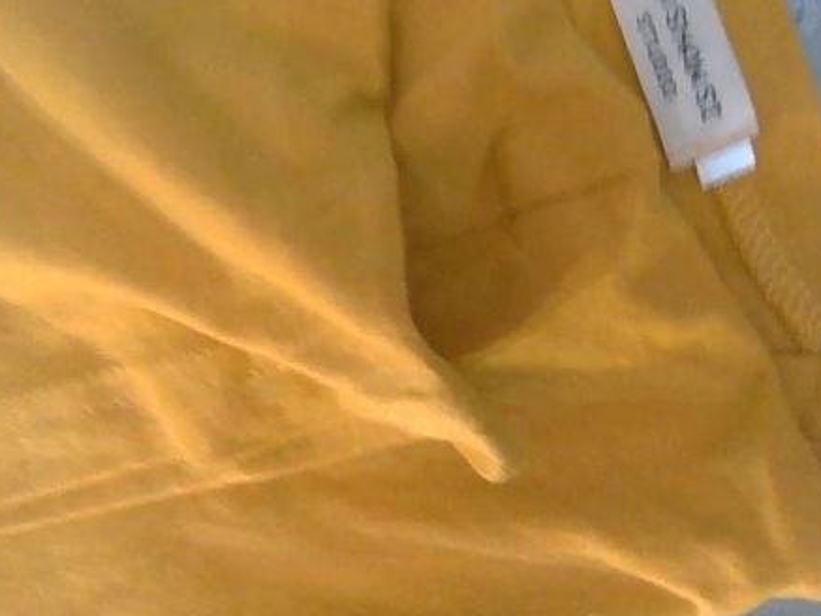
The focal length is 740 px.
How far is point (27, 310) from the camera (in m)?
0.15
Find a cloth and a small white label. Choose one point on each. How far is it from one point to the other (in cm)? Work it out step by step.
Cloth: at (263, 226), depth ≈ 11.4 cm
Small white label: at (694, 83), depth ≈ 13.3 cm
Offset across the image ≈ 7.8 cm
Depth offset = 13.3 - 11.4 = 1.9 cm
Straight-line distance = √(offset across the image² + depth offset²) = √(7.8² + 1.9²) = 8.0 cm
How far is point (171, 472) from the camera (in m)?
0.15
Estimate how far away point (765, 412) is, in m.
0.14
